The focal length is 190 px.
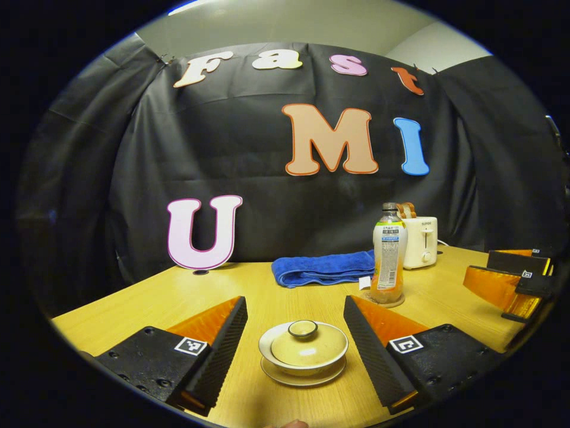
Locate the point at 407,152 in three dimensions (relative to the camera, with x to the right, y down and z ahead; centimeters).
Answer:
(51.7, -30.1, 64.9)

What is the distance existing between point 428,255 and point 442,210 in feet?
1.426

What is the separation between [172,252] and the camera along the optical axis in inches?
23.33

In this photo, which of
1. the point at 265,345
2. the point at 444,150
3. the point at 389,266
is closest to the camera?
the point at 265,345

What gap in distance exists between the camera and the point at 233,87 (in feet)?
2.107

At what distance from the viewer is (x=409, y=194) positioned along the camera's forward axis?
65.8cm

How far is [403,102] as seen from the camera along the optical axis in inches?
25.60

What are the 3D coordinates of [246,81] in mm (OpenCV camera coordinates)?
(-178, -664, 639)

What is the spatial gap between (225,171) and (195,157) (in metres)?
0.157

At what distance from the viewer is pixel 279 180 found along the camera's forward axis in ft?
2.158

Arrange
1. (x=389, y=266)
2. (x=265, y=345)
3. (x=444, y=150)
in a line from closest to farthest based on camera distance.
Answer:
(x=265, y=345), (x=389, y=266), (x=444, y=150)

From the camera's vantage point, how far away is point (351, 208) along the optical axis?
0.661 meters

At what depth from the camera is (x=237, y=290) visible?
1.318 ft

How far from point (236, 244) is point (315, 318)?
1.549 feet

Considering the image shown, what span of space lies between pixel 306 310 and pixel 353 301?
202 mm

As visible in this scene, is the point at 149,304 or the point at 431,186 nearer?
the point at 149,304

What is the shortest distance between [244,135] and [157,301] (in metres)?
0.658

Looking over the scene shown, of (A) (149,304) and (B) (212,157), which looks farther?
(B) (212,157)

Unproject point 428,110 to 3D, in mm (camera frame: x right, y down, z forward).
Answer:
(736, -620, 637)

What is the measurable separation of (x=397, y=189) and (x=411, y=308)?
22.47 inches

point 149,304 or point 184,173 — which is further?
point 184,173

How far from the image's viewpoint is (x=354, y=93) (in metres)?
0.648

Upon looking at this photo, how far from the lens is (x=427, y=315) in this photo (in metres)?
0.194
